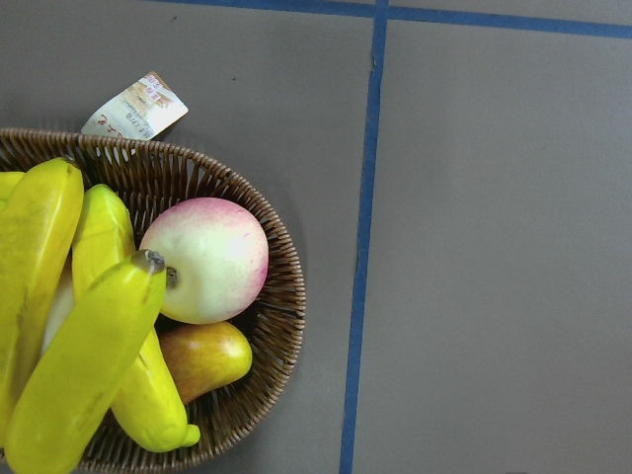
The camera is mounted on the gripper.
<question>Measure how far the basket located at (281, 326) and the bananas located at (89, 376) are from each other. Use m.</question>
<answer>0.135</answer>
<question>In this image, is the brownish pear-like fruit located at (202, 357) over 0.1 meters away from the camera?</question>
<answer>yes</answer>
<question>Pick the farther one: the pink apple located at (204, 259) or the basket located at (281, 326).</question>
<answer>basket</answer>
